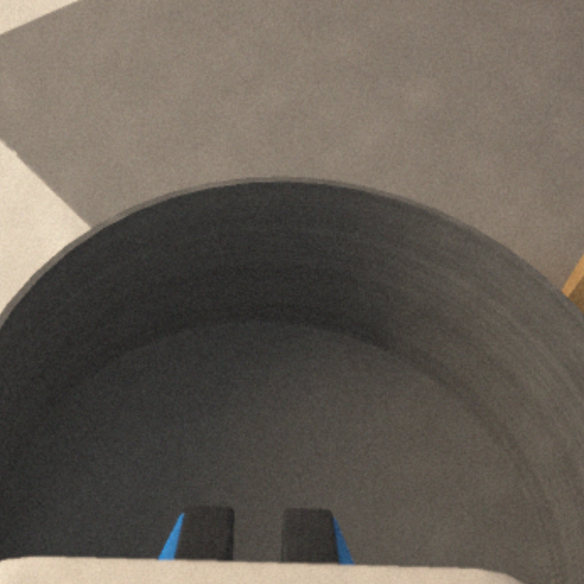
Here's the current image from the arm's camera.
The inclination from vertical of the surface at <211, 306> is 2°.
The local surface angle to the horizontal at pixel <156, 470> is 0°.
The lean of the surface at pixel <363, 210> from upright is 0°.
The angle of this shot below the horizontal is 53°.
